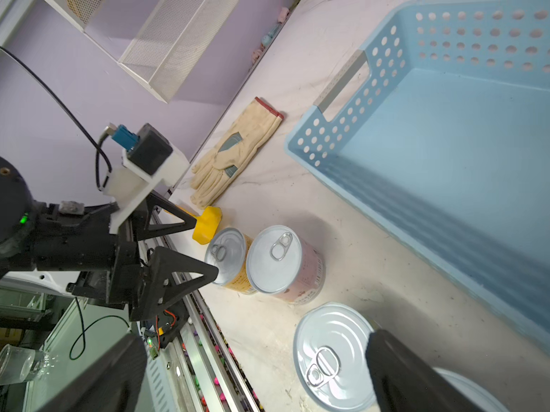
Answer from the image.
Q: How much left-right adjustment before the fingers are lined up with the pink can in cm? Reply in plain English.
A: About 3.2 cm right.
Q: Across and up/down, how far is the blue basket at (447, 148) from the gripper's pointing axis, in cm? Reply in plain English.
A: Shift 21.1 cm right and 2.6 cm up.
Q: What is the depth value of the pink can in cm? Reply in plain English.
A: 26.2 cm.
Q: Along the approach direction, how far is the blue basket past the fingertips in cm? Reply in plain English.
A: Looks like 20.0 cm.
